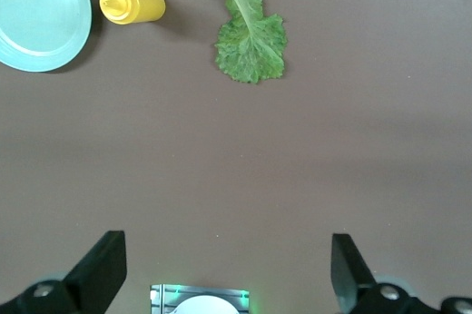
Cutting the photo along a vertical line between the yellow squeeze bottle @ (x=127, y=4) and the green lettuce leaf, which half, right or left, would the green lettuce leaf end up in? right
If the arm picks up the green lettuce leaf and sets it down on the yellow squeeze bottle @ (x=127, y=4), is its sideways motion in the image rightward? no
